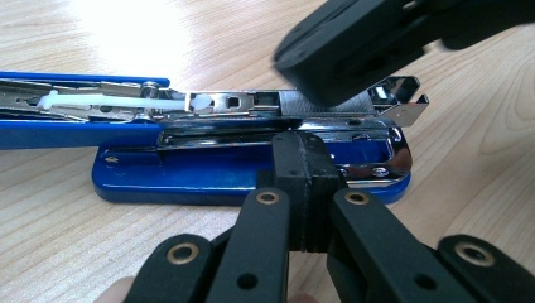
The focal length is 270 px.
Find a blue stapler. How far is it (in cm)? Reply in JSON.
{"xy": [183, 142], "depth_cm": 10.3}
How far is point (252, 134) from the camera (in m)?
0.102
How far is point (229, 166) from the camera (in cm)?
11.2
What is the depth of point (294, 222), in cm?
6.4
